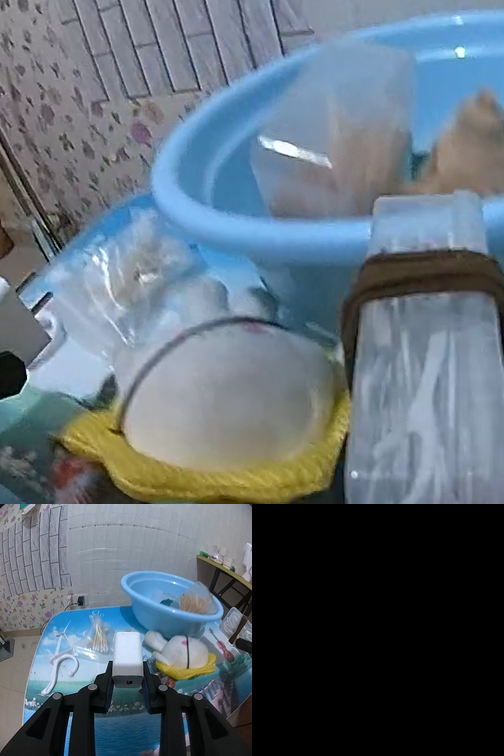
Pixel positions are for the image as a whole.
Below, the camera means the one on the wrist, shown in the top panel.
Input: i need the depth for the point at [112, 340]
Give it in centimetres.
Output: 33.2
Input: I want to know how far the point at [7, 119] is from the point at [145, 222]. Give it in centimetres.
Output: 147.6
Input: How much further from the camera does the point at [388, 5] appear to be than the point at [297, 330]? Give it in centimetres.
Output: 49.1
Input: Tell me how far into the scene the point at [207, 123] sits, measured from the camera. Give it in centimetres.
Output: 30.6
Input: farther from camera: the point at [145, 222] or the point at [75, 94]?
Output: point at [75, 94]
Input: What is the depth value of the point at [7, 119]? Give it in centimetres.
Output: 160.5
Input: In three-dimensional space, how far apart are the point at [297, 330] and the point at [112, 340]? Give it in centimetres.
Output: 11.9
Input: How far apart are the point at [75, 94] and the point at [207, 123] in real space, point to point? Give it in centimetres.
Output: 116.6
